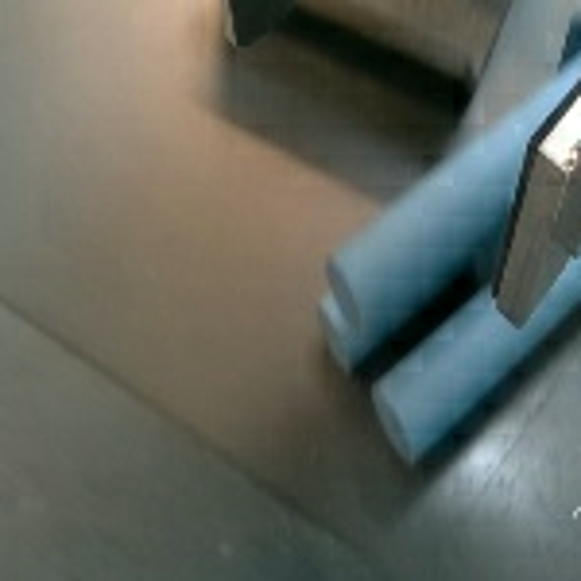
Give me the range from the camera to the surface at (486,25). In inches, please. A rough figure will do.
10 inches.
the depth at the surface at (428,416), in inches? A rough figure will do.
6 inches.
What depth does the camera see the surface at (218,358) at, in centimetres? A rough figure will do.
20 centimetres.
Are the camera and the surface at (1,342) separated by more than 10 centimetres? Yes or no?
Yes.
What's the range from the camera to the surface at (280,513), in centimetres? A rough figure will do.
17 centimetres.
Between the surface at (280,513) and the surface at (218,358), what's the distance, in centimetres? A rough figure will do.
5 centimetres.
